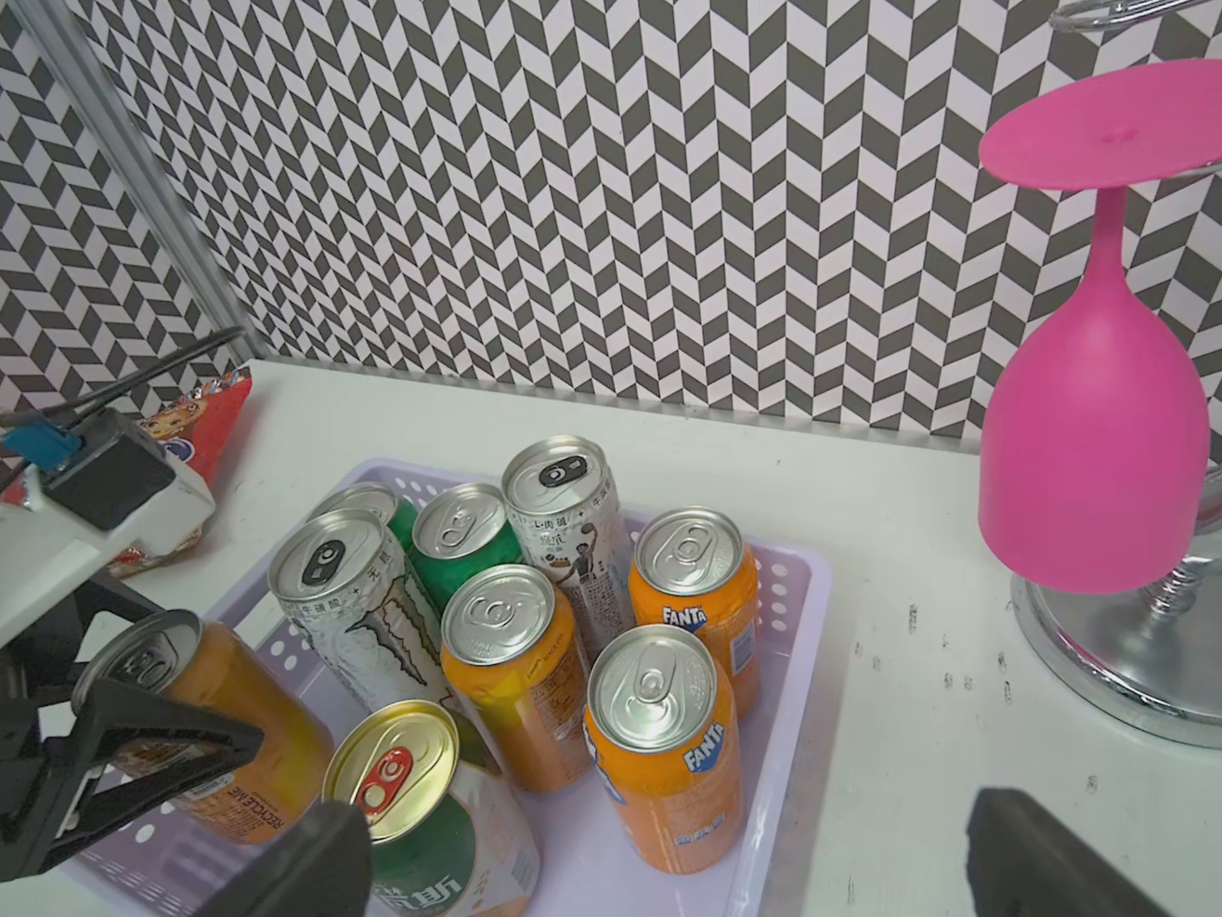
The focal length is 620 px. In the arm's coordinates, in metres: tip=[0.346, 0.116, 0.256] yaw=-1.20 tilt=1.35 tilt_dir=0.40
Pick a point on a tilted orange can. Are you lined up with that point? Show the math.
Tilted orange can: at (289, 772)
Spot straight below the gripper: below the picture
Gap right in the picture ≈ -0.189 m
Gap up in the picture ≈ 0.099 m
Picture right, in the arm's axes = (cos(yaw), sin(yaw)) = (cos(-1.20), sin(-1.20)) = (0.362, -0.932)
Picture up, in the arm's axes = (-sin(yaw), cos(yaw)) = (0.932, 0.362)
Move = gap right × picture right + gap up × picture up = -0.189 × (0.362, -0.932) + 0.099 × (0.932, 0.362) = (0.024, 0.212) m
Target = tip + move = (0.346, 0.116) + (0.024, 0.212) = (0.370, 0.328) m
Length of the move = √(0.024² + 0.212²) = 0.213 m
Lined up (within 0.02 m)? 0.213 ≥ 0.02, so no
